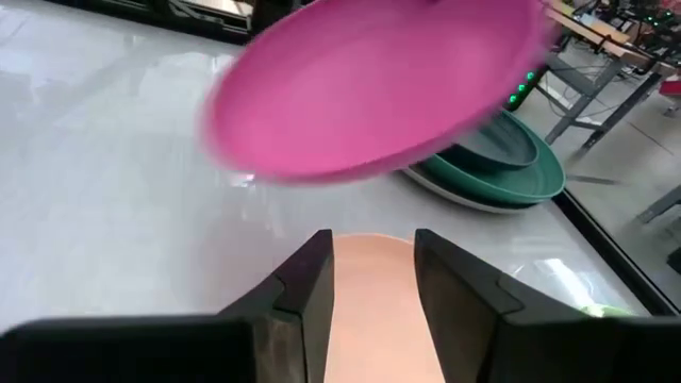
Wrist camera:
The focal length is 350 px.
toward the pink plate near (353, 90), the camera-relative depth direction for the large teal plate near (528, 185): closer
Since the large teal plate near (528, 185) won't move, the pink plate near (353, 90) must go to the right in the image to meet it.
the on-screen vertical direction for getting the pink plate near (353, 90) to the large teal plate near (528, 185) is down
